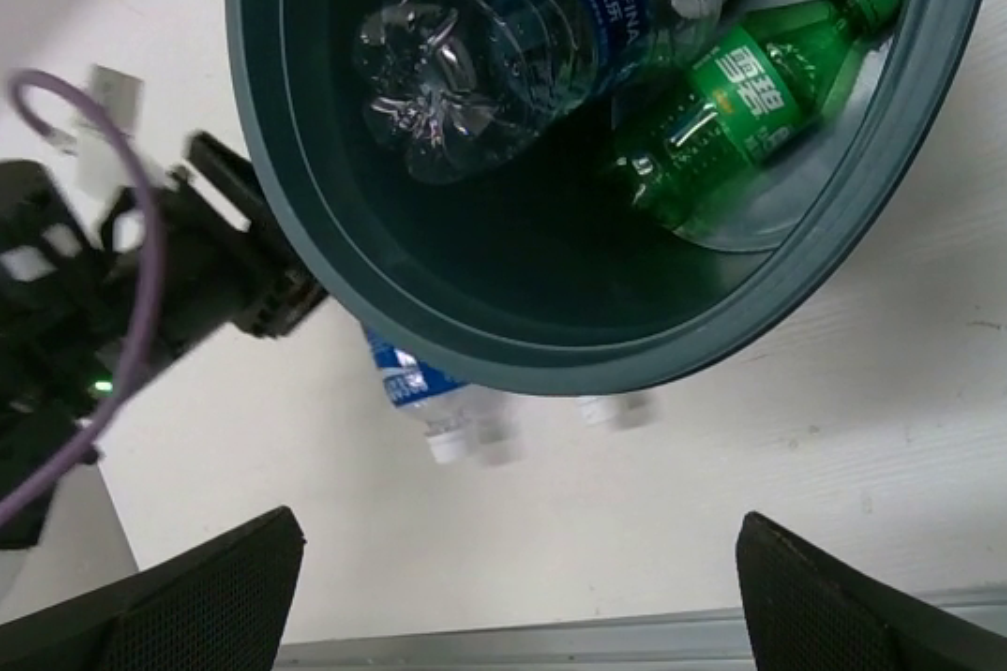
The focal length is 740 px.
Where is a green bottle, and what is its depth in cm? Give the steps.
Position in the image: (766, 81)
Endpoints: (718, 45), (796, 134)
Span in the image = √((796 - 718)² + (134 - 45)²) = 118 px
True span ≈ 5.8 cm
Distance from the camera = focal length × true span / span in the image = 740 × 5.8 / 118 = 36.4 cm
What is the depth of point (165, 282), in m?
0.360
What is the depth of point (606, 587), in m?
0.529
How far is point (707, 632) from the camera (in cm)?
49.8
